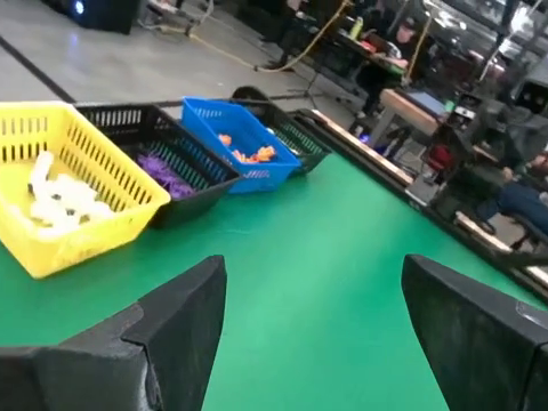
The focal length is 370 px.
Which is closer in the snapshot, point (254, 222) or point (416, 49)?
point (254, 222)

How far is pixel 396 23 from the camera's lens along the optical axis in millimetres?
3584

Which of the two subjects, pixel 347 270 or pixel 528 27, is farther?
pixel 528 27

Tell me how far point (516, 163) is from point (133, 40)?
3304 mm

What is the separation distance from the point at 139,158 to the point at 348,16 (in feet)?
12.86

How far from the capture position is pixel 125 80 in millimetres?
2439

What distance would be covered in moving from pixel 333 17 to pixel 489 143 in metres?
3.75

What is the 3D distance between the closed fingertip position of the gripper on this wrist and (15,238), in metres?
0.23

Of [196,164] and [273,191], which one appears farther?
[273,191]

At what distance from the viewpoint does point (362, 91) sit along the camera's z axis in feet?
12.67

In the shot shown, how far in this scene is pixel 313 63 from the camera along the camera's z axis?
13.548 ft

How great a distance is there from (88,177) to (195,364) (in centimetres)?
31.2

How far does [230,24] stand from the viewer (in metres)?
4.59

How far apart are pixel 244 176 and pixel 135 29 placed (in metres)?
3.56

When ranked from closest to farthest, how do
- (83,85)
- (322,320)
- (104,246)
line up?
(104,246) < (322,320) < (83,85)

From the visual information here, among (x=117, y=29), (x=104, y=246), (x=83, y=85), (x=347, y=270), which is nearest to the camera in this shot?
(x=104, y=246)

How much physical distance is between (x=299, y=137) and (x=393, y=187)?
0.811 ft

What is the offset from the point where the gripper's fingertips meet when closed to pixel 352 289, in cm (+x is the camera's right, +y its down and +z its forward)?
(8.0, 7.9, 32.3)

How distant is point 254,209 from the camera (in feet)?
1.53

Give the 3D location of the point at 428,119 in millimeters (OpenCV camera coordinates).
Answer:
(779, -433, 1845)

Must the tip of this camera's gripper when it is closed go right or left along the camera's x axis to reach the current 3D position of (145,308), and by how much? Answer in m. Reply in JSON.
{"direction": "left", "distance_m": 0.037}

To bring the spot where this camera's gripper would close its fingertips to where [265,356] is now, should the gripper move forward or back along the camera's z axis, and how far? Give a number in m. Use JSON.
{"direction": "forward", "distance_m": 0.190}

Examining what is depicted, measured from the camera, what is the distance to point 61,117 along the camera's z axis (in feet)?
1.12

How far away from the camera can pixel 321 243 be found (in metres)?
0.48

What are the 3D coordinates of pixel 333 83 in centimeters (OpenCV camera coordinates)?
(66.4, -134.2, 408.5)

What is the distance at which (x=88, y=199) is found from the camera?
0.33m

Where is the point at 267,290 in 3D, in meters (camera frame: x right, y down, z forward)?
(-0.006, 0.084, 0.364)
